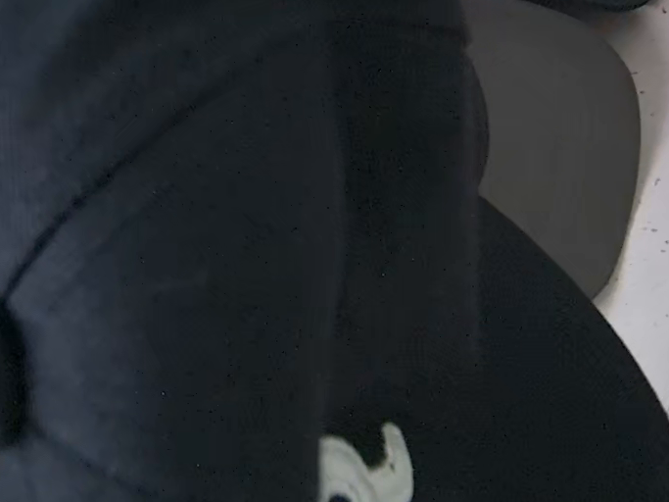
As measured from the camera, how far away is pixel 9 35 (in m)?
0.059

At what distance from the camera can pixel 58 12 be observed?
0.188 feet

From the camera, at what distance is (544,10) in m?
0.384

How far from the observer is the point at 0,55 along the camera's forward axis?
0.194 feet

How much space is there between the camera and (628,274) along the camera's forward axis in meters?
0.368

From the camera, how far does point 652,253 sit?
36.8 cm
